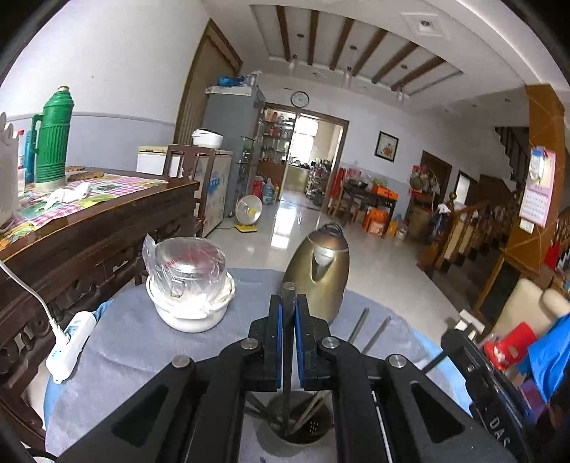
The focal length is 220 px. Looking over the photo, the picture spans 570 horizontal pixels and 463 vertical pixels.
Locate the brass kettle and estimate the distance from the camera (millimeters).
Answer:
(320, 267), 420 millimeters

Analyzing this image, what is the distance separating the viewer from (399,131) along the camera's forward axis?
3.675 m

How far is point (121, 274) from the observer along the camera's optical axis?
1.427 feet

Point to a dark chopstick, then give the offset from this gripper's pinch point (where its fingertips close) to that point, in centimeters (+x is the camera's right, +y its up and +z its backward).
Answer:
[288,320], offset (0.2, -0.5, 2.2)

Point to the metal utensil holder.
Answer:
[303, 436]

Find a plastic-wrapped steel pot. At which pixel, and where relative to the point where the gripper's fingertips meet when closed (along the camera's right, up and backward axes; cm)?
(188, 267), offset (-15.5, -0.3, -20.0)

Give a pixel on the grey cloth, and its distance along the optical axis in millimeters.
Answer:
(142, 342), 312 millimeters

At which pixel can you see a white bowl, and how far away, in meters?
(192, 313), 0.326 meters

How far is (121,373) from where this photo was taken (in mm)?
236

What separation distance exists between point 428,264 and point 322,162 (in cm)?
296.7

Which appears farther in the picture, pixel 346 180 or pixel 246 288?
pixel 346 180

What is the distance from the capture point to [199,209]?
4.559 feet

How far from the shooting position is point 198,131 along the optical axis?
186.4 centimetres

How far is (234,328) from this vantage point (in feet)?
1.381

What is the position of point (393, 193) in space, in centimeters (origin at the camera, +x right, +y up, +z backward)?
(195.2, 90.6, -349.4)

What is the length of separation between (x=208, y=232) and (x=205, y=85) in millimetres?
1888

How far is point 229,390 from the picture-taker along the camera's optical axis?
5.5 cm

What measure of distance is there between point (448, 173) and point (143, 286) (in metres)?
5.641

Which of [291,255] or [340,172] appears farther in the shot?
[340,172]

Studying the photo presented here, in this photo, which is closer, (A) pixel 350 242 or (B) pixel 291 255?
(B) pixel 291 255

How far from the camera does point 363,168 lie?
4.075 metres

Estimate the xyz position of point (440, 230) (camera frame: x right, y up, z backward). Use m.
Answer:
(2.157, 0.198, -2.459)

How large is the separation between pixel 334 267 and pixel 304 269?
61 mm
